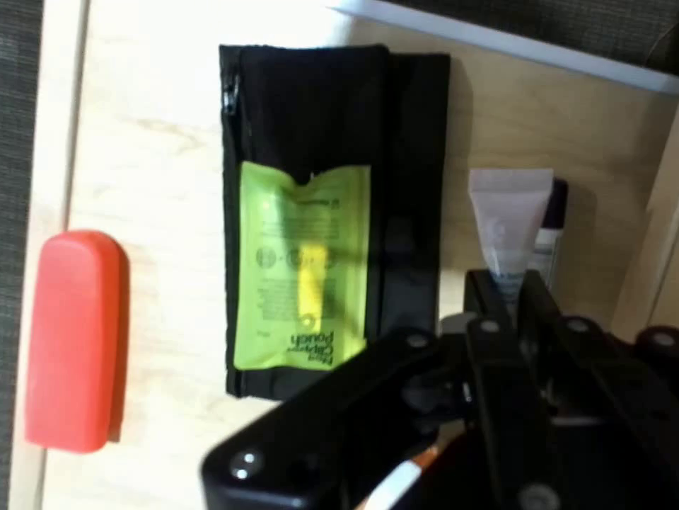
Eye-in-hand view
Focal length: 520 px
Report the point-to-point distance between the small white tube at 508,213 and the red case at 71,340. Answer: About 23.1 cm.
